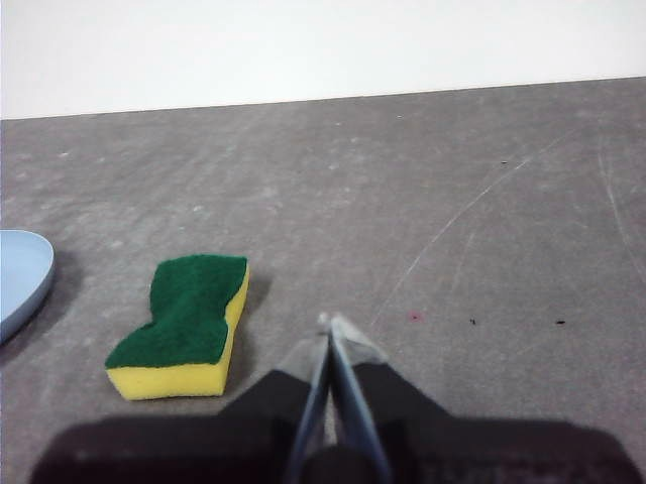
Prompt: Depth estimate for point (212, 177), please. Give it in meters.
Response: 0.542

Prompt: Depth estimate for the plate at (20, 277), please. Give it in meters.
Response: 0.383

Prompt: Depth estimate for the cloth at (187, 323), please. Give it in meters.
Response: 0.274

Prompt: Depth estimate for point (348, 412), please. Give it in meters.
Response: 0.098

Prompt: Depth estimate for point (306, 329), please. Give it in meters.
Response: 0.309

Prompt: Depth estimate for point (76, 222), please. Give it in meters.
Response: 0.480

